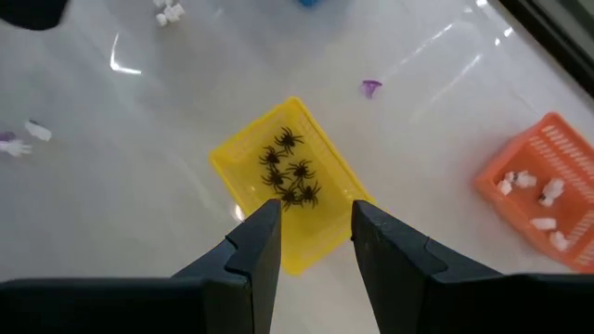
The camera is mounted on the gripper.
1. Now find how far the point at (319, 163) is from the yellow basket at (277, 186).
5.6 cm
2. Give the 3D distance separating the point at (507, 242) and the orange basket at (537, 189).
7.6 cm
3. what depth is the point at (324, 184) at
36.0 cm
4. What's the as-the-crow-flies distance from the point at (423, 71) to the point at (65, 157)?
45.3 cm
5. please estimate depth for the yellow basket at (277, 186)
35.7 cm
